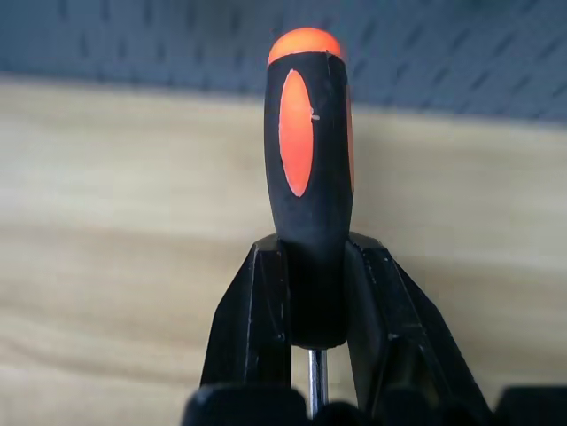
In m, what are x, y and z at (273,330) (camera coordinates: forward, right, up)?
(0.065, -0.002, -0.021)

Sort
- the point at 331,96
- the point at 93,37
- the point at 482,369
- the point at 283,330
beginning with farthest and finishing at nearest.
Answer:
the point at 93,37
the point at 482,369
the point at 331,96
the point at 283,330

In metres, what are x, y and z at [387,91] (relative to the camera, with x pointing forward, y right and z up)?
(0.225, 0.067, 0.079)

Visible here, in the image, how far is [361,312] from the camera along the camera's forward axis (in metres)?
0.07

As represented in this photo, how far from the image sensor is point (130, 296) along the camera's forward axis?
0.19 m

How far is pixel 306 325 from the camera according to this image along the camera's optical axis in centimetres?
8.8

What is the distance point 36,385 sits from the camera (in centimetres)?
17.3

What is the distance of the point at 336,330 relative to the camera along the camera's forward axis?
0.09 m

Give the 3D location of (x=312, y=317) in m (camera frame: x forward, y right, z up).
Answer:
(0.087, 0.007, -0.026)

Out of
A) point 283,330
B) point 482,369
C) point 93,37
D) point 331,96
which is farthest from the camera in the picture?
point 93,37

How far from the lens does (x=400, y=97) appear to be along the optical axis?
0.23 meters

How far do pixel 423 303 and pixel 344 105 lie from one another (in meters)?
0.05

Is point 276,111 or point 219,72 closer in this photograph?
point 276,111

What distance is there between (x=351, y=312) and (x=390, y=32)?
16.8 centimetres

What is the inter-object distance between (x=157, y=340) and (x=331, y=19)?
19.4 centimetres

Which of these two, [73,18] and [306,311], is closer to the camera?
[306,311]

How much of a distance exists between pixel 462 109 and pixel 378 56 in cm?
7.2

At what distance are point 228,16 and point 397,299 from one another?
0.19 meters

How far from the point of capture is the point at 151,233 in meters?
0.20

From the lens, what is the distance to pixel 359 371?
7.6 cm

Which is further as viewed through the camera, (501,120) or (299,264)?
(501,120)

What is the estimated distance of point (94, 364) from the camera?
17.6 cm

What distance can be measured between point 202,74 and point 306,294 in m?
0.20
